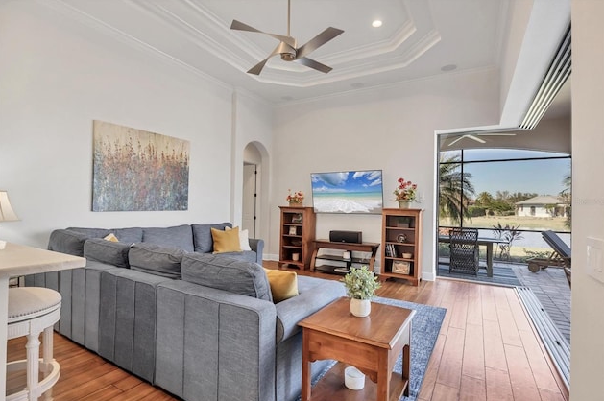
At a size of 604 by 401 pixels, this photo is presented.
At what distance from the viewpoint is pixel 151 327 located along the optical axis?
2.02 meters

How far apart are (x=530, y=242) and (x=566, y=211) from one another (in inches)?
27.5

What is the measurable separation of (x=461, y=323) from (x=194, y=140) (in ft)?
15.3

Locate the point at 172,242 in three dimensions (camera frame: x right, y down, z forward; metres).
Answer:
(-1.86, 0.60, 4.38)

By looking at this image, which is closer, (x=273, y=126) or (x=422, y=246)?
(x=422, y=246)

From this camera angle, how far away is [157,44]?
431cm

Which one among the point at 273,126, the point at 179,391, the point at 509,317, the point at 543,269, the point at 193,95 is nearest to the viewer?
the point at 179,391

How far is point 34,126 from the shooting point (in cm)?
330

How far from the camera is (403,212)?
498 centimetres

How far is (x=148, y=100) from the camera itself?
4.47 meters

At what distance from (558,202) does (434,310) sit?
7.72 ft

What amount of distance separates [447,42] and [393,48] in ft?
2.53

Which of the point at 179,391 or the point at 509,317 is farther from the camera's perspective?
the point at 509,317

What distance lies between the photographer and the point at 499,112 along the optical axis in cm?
463

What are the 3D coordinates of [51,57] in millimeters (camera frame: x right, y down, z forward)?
(-2805, -1606, 3430)

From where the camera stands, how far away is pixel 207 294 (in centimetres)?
181

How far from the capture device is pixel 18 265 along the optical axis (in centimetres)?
131

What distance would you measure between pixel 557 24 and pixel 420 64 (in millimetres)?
2717

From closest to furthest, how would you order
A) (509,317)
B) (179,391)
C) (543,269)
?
(179,391), (509,317), (543,269)

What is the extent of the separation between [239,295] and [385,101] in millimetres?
4893

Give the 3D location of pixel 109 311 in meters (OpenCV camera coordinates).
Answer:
(-1.43, 0.82, 2.27)

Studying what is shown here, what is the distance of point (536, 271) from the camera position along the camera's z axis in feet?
14.5

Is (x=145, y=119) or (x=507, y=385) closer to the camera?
(x=507, y=385)
